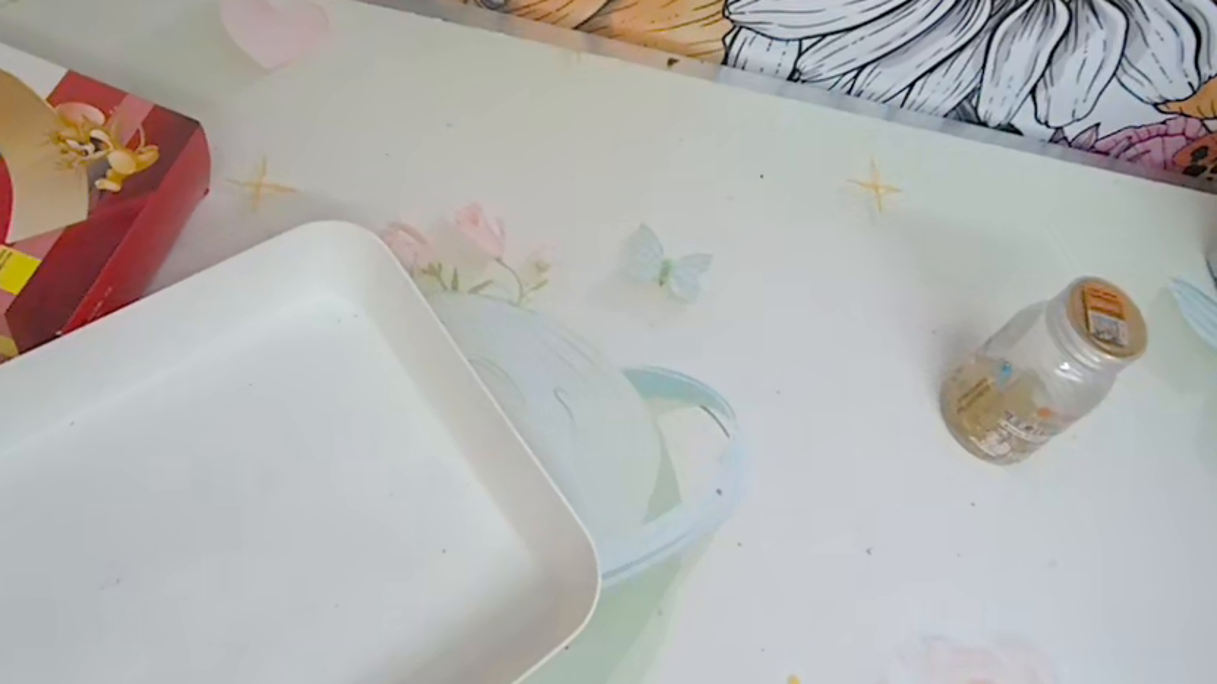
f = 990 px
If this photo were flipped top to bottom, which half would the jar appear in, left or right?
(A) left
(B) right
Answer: B
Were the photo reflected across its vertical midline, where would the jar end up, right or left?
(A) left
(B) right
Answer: A
